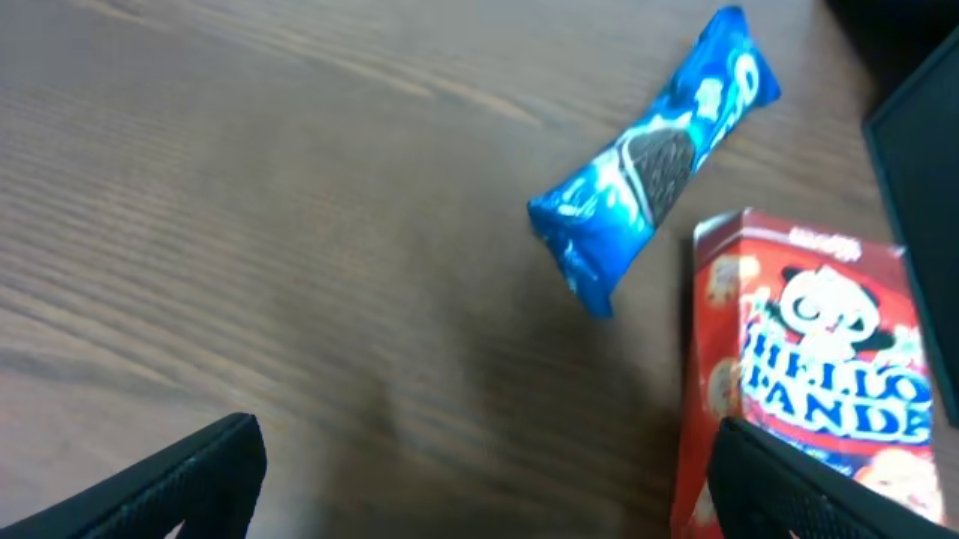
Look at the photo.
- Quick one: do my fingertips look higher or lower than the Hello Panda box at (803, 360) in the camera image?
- lower
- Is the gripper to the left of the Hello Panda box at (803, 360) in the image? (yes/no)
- yes
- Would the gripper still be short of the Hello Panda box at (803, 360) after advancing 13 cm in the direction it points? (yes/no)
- no
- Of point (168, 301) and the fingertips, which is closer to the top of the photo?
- point (168, 301)
